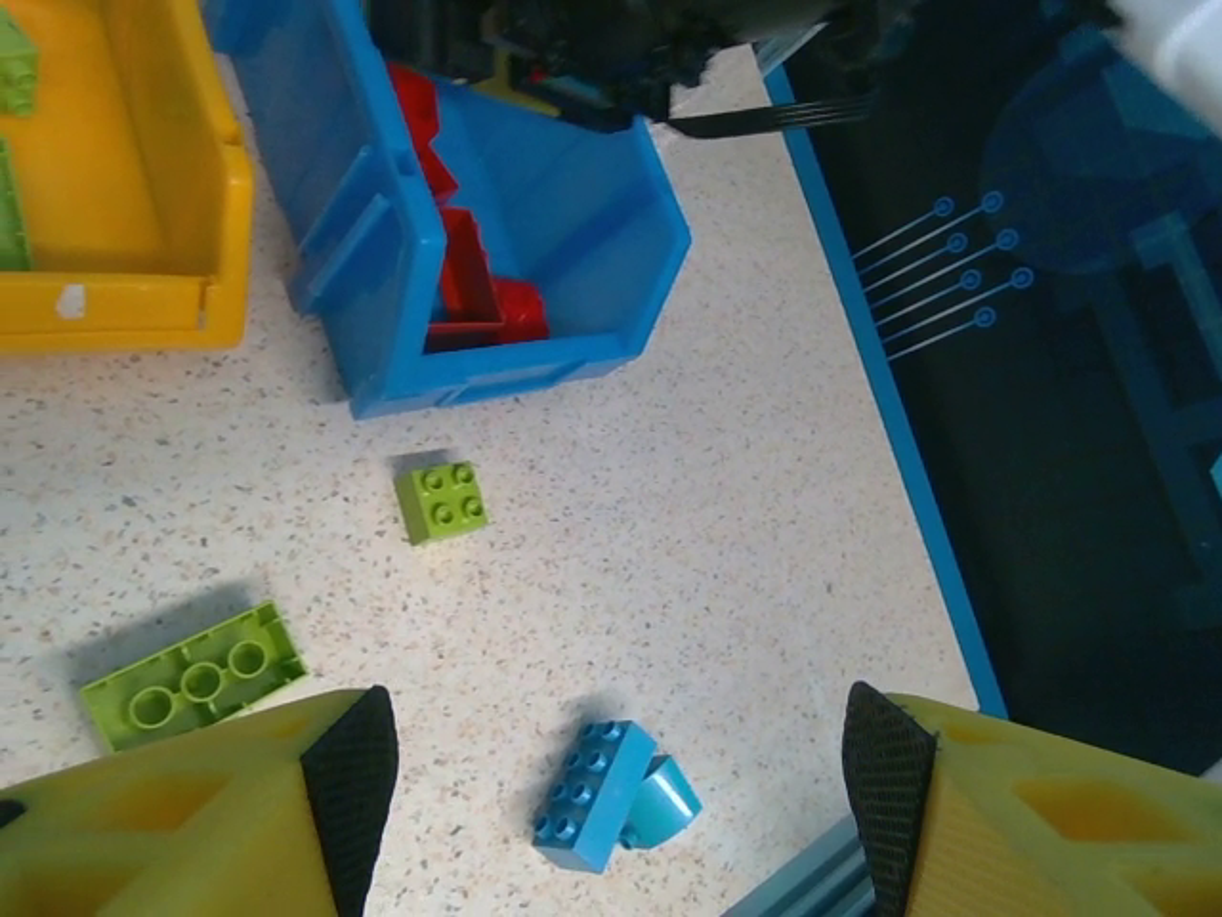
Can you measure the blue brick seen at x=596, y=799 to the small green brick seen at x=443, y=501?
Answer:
147 mm
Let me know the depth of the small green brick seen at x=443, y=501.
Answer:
336 mm
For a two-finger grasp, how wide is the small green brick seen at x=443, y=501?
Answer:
37 mm
